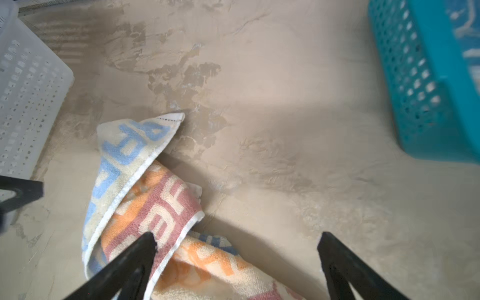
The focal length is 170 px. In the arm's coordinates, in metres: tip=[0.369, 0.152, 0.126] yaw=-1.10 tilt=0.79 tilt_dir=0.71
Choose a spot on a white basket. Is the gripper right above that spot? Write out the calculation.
White basket: pixel (37, 89)
Going straight down, the gripper lands at: (257, 222)
Offset right in the image ≈ -0.335 m
Offset up in the image ≈ 0.186 m
Image right, in the arm's axes = (cos(yaw), sin(yaw)) = (cos(-1.10), sin(-1.10)) = (0.454, -0.891)
Image up, in the arm's axes = (-sin(yaw), cos(yaw)) = (0.891, 0.454)
Move = offset right · image right + offset up · image up = -0.335 · (0.454, -0.891) + 0.186 · (0.891, 0.454) = (0.014, 0.383) m
Goal = tip + move = (0.369, 0.152) + (0.014, 0.383) = (0.383, 0.535) m
Length of the move = √(0.014² + 0.383²) = 0.383 m
Lined up (within 0.02 m)? 0.383 ≥ 0.02, so no
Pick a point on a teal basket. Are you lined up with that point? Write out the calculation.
Teal basket: pixel (434, 96)
Going straight down, the gripper lands at: (257, 222)
Offset right in the image ≈ 0.136 m
Offset up in the image ≈ 0.086 m
Image right, in the arm's axes = (cos(yaw), sin(yaw)) = (cos(-1.10), sin(-1.10)) = (0.454, -0.891)
Image up, in the arm's axes = (-sin(yaw), cos(yaw)) = (0.891, 0.454)
Move = offset right · image right + offset up · image up = 0.136 · (0.454, -0.891) + 0.086 · (0.891, 0.454) = (0.138, -0.082) m
Goal = tip + move = (0.369, 0.152) + (0.138, -0.082) = (0.507, 0.070) m
Length of the move = √(0.138² + (-0.082)²) = 0.161 m
Lined up (within 0.02 m)? 0.161 ≥ 0.02, so no
